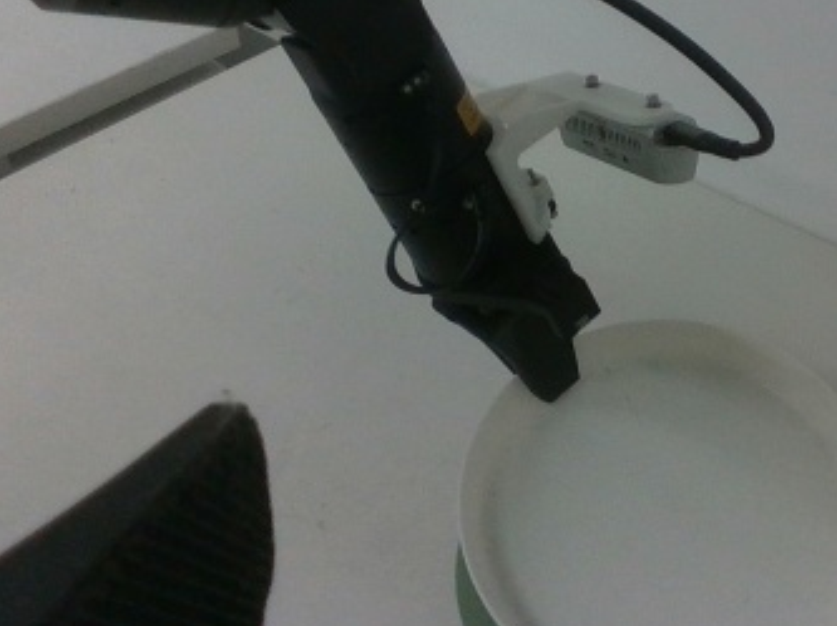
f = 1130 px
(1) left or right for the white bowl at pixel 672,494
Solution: For the white bowl at pixel 672,494, it's right.
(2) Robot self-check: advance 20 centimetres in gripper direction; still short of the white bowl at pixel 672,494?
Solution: yes
